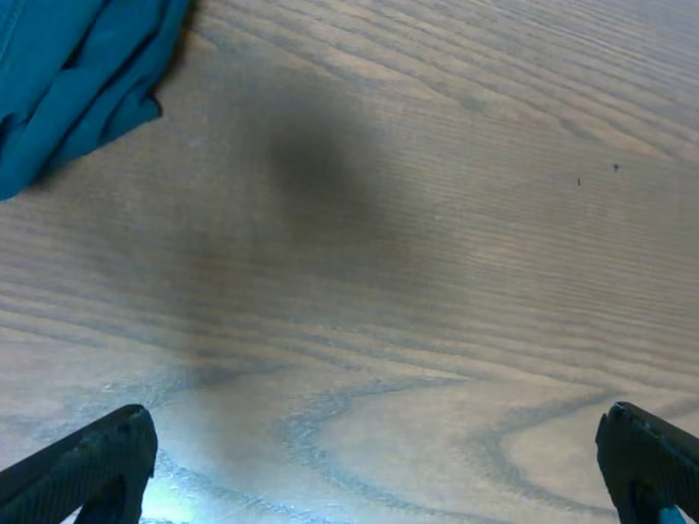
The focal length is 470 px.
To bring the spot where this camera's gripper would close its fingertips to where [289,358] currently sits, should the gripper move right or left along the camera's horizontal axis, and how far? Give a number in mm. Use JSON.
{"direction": "left", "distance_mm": 37}

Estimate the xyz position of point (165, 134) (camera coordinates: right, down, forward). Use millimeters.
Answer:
(-102, -71, 270)

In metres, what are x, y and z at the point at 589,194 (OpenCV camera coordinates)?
(0.171, -0.048, 0.326)

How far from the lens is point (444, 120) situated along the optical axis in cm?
31.2

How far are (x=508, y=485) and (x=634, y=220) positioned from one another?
20.6 centimetres

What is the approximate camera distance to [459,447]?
0.27 m

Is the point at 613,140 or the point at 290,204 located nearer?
the point at 290,204

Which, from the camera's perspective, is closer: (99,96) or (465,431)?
(99,96)

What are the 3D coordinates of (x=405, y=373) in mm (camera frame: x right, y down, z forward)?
(33, 64, 270)

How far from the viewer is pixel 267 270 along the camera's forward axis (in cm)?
26.6

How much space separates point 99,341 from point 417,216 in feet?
0.61

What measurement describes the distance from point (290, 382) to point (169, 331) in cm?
6.8

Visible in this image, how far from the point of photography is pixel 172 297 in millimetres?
252

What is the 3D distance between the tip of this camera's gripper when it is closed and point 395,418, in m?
0.18

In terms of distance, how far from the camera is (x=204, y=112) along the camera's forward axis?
0.910 ft

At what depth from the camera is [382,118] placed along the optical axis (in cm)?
30.2

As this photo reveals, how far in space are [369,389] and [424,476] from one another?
0.06 meters

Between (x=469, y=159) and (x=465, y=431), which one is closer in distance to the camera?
(x=465, y=431)

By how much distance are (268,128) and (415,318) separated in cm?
14.2

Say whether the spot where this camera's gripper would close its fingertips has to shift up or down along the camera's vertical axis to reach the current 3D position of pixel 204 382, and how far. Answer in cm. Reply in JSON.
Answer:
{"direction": "down", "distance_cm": 2.8}

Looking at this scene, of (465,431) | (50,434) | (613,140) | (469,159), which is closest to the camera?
(50,434)

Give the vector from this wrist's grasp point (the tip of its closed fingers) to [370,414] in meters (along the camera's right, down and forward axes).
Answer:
(0.007, 0.050, 0.166)

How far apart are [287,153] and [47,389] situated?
17.2cm

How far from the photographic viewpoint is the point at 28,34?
0.705ft

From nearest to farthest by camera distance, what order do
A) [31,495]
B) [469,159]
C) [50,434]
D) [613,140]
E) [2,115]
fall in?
[31,495] < [2,115] < [50,434] < [469,159] < [613,140]

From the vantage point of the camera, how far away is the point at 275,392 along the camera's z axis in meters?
0.25

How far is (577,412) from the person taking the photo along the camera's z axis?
0.29 metres
